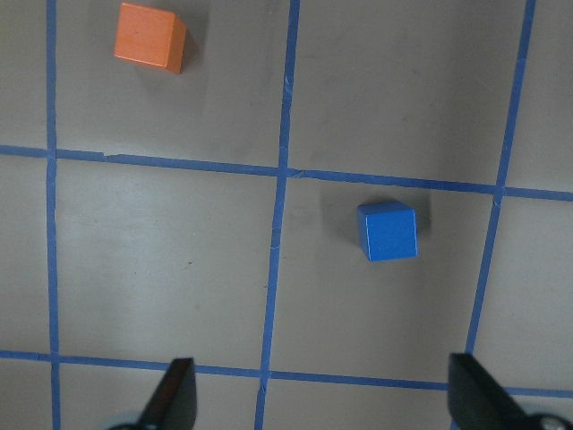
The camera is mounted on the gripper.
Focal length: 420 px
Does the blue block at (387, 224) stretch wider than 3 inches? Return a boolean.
false
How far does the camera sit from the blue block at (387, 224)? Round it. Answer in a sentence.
Relative to the camera, the blue block at (387, 224) sits at a depth of 16 inches.
